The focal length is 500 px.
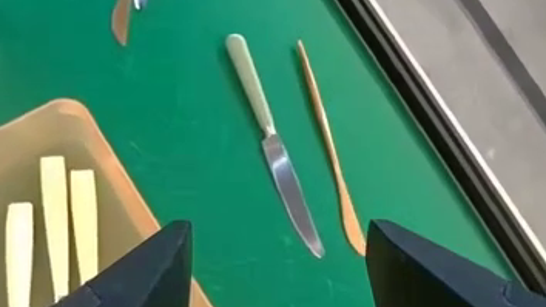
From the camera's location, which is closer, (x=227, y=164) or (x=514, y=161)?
(x=227, y=164)

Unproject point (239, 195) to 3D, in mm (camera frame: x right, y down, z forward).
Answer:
(-29, 37, 440)

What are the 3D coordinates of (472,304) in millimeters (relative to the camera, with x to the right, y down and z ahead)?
(28, 22, 72)

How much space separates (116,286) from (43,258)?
0.347 m

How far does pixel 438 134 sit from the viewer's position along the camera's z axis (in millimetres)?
505

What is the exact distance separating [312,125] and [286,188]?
0.227 feet

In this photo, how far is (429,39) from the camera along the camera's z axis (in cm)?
166.1

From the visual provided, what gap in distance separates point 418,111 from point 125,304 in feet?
1.570

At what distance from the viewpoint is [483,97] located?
1.643 m

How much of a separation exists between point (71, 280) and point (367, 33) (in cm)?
36.6

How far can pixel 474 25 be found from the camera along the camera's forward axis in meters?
1.737

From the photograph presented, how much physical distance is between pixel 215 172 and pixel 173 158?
0.125ft

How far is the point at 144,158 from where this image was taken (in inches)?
16.82

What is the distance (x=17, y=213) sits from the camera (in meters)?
0.366

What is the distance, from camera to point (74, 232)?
384 mm

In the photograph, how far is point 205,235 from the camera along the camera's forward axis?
42.1 centimetres

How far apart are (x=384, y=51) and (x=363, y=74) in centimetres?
3.3

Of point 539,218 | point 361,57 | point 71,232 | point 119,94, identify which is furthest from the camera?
point 539,218

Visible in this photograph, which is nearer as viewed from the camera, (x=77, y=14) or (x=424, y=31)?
(x=77, y=14)

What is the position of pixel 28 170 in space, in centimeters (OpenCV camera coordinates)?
(-19.4, 1.3, 38.8)

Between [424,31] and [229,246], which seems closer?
[229,246]

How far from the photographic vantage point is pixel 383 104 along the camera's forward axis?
510 millimetres

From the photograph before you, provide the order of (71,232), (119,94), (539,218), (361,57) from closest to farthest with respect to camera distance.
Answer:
(71,232)
(119,94)
(361,57)
(539,218)
